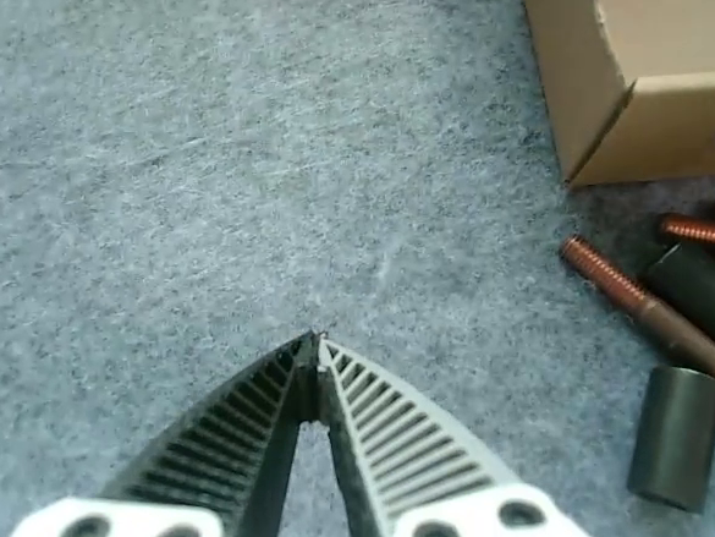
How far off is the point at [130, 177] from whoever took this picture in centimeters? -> 19.2 cm.
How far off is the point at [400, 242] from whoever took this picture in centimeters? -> 17.9 cm.
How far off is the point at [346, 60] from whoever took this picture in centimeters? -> 20.3 cm.
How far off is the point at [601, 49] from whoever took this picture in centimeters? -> 14.4 cm.
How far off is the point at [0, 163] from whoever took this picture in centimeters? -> 19.7 cm.
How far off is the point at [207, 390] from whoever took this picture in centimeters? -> 16.7 cm.
